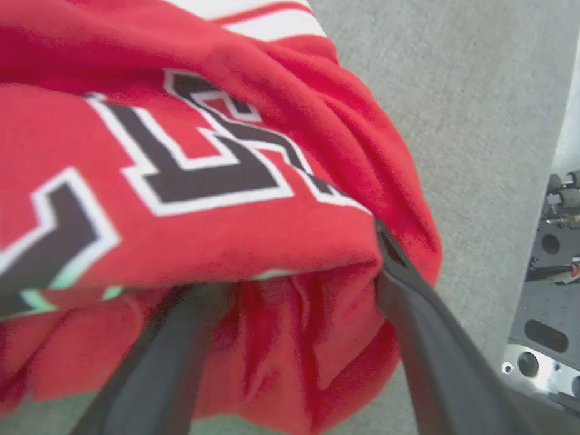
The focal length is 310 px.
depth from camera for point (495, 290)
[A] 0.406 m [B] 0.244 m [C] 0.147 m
C
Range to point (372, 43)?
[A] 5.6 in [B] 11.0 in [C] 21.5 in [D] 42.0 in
A
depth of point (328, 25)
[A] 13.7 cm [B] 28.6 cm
A
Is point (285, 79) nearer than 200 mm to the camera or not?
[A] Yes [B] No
A
